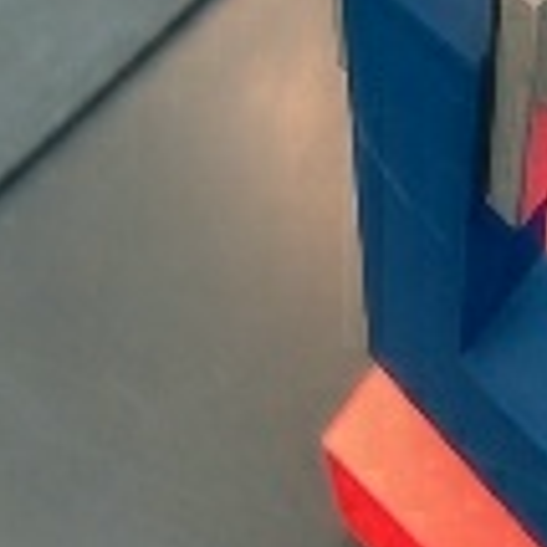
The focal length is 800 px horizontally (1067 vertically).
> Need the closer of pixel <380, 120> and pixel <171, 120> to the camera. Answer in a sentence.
Measured from the camera, the closer of pixel <380, 120> and pixel <171, 120> is pixel <380, 120>.
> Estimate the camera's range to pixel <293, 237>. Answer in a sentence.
The scene depth at pixel <293, 237> is 14.6 inches.
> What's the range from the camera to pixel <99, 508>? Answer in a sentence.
From the viewpoint of this photo, pixel <99, 508> is 13.0 inches away.
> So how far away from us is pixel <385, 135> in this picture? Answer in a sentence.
The depth of pixel <385, 135> is 5.8 inches.
